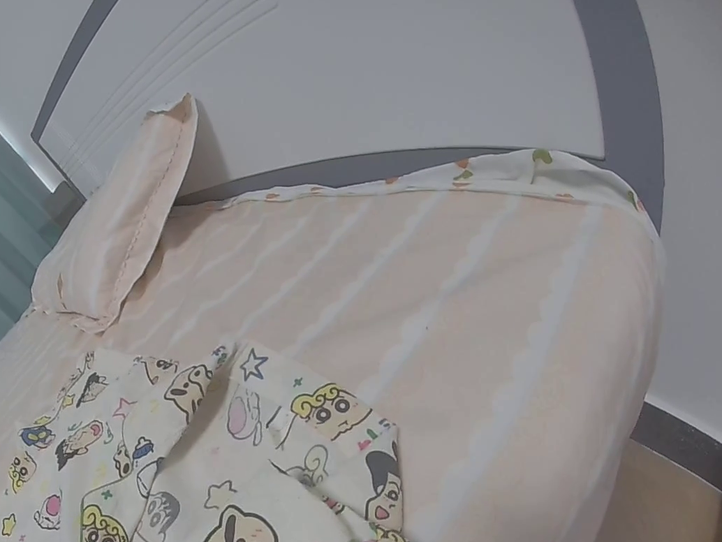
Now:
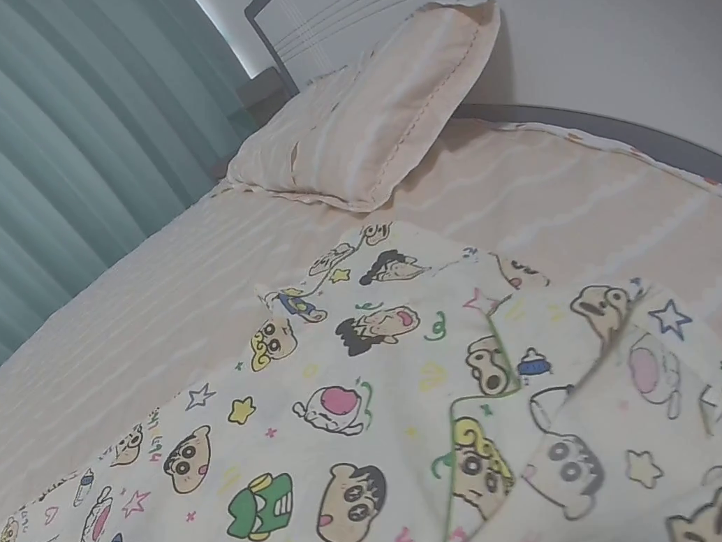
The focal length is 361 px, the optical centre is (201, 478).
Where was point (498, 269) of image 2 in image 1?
[145, 374]
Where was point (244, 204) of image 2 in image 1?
[40, 327]
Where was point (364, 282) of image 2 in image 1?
[78, 404]
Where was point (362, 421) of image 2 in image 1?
[60, 518]
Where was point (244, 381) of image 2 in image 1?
[10, 502]
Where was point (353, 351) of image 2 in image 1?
[60, 466]
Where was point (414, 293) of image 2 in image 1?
[97, 409]
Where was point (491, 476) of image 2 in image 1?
[108, 539]
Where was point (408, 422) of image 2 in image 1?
[78, 513]
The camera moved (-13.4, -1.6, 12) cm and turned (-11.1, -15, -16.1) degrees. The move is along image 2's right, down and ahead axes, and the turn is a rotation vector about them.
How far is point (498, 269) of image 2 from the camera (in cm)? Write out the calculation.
Match in image 1: (145, 374)
Lens distortion: too large to triangulate
Estimated depth ~ 18.3 cm
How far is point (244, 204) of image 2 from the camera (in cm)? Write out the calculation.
Match in image 1: (40, 327)
Lens distortion: too large to triangulate
Estimated depth ~ 62.6 cm
